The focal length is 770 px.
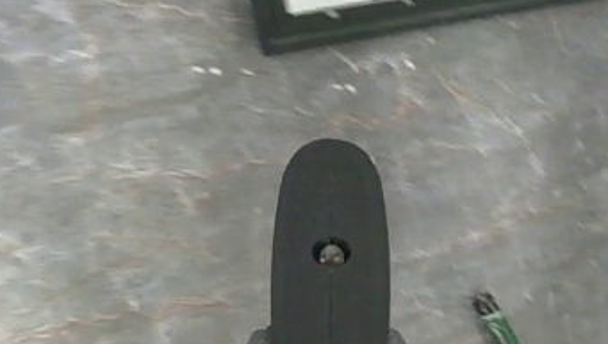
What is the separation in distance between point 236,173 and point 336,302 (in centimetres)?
23.9

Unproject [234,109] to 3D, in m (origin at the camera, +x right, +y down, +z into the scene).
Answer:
(-0.029, -0.026, 0.338)

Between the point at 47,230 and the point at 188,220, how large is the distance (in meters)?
0.056

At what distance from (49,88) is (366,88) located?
0.135 metres

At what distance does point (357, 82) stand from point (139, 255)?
12.3 centimetres

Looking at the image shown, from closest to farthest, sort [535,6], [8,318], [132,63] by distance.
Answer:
[8,318]
[132,63]
[535,6]

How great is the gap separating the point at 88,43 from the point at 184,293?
4.32 inches

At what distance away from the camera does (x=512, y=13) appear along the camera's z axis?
376 millimetres

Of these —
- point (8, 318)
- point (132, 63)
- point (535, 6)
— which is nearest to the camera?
point (8, 318)

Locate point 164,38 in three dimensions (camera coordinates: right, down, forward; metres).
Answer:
(-0.058, -0.055, 0.334)

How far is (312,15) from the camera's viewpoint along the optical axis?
1.080 feet

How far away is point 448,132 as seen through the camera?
0.362 meters

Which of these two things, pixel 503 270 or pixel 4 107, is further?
pixel 503 270

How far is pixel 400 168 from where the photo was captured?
354 millimetres

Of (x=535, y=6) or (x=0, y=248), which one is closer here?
(x=0, y=248)

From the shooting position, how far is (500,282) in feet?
1.187

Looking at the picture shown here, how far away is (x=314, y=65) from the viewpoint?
349 mm

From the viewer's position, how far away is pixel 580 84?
1.254 ft

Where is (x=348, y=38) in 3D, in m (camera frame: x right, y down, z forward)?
(0.019, -0.056, 0.333)

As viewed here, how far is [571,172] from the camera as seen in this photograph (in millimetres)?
377

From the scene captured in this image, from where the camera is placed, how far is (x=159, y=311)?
0.322 metres

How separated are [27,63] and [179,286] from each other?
10.8 centimetres

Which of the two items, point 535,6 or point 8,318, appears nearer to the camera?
point 8,318
